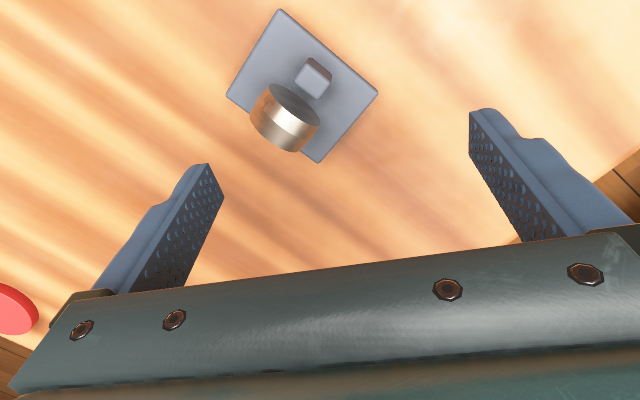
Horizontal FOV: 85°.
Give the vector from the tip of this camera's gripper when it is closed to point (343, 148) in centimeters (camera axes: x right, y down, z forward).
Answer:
(0.8, -1.4, 6.2)

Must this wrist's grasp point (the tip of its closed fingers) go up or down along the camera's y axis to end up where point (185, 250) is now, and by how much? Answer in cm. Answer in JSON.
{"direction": "down", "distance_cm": 3.7}

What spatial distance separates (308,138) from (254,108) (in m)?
0.030

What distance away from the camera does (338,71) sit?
0.609 feet

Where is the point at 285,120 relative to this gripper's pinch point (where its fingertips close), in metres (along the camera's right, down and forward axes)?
(-0.023, -0.019, 0.012)

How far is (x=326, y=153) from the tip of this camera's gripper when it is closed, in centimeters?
5.9

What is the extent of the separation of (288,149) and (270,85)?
33 mm

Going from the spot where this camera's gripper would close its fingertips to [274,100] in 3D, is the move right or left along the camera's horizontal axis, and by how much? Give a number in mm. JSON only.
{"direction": "left", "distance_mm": 28}

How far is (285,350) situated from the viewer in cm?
5.6

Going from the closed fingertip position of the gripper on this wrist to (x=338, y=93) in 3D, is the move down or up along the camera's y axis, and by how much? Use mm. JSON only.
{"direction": "up", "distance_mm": 41}

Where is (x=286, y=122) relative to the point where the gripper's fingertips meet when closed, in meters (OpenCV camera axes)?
(-0.022, -0.018, 0.013)

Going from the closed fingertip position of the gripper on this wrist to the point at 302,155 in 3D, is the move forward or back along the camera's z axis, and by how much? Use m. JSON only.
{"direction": "forward", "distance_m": 0.067}

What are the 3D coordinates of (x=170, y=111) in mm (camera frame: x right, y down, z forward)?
(-90, -53, 210)

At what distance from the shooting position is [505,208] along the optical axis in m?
0.111

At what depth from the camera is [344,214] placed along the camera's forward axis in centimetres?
23.8

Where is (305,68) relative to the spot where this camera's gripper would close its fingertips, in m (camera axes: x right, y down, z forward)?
(-0.013, -0.044, 0.014)

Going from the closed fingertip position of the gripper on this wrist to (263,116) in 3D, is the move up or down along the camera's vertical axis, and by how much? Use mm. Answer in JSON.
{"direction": "up", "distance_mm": 22}

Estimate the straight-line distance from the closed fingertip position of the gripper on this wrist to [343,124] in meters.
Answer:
0.055

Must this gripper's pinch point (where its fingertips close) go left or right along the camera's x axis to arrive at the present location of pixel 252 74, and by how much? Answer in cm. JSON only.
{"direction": "left", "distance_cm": 4.3}

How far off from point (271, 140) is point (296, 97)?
32 mm
